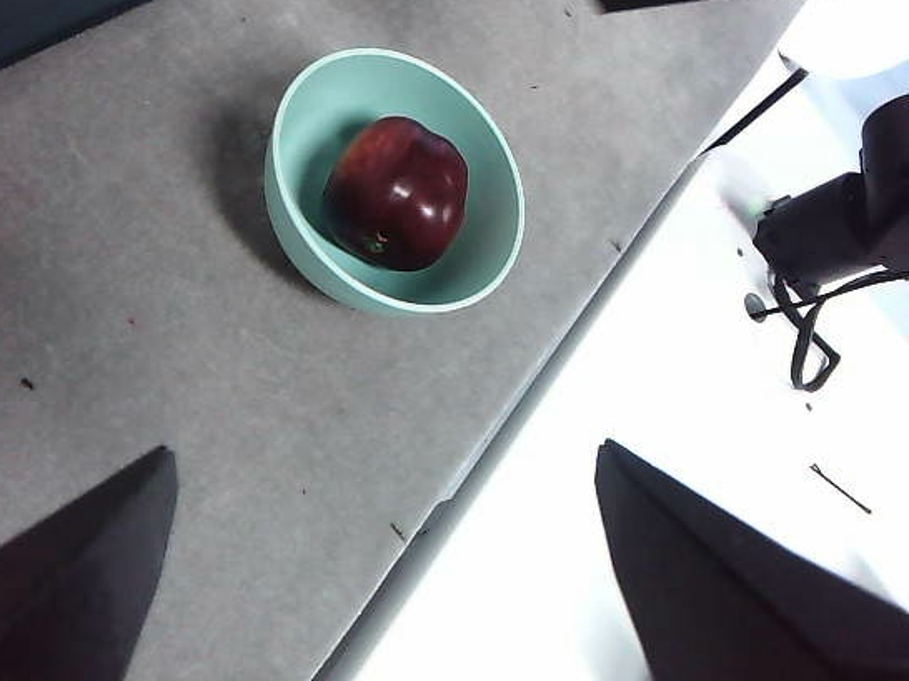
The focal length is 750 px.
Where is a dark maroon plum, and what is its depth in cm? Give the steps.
Location: (397, 188)
Edges: (361, 257), (435, 134)
Span in the image = √((435 − 361)² + (257 − 134)²) = 144 px
Physical span ≈ 6.3 cm
Depth = focal length × physical span ÷ span in the image = 750 × 6.3 ÷ 144 = 32.8 cm
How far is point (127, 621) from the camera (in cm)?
10.4
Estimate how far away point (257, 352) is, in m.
0.32
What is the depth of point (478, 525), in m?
0.34
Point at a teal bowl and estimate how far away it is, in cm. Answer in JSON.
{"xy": [360, 85], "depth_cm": 34.7}
